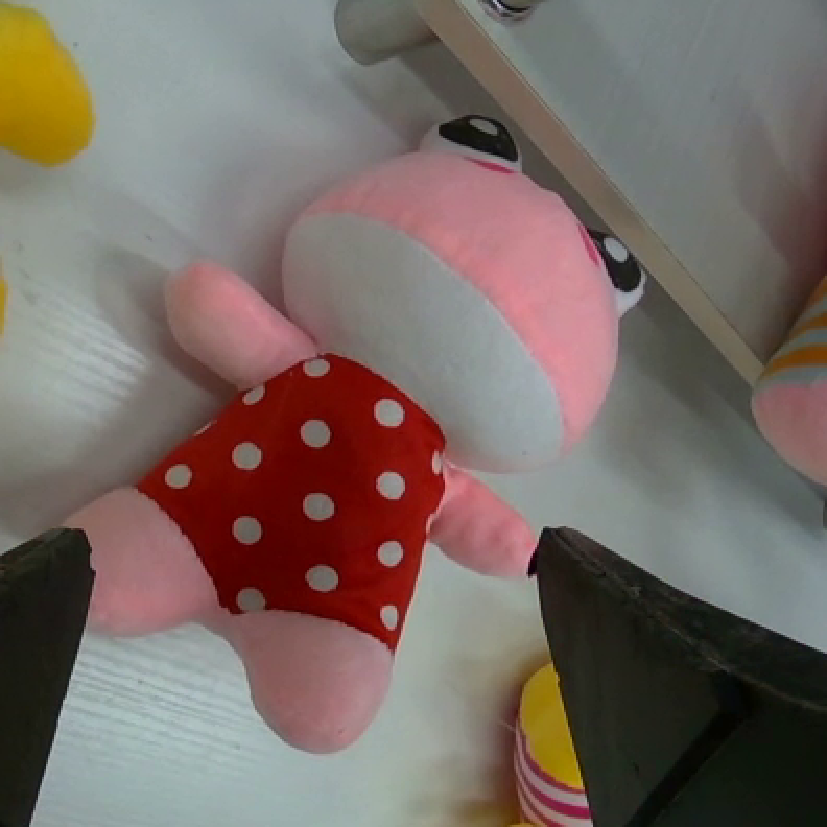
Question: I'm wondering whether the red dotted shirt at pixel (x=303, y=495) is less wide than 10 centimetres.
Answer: Yes.

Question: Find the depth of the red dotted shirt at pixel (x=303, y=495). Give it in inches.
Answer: Approximately 8.5 inches.

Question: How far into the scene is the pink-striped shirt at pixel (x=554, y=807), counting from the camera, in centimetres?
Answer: Approximately 33.6 centimetres.

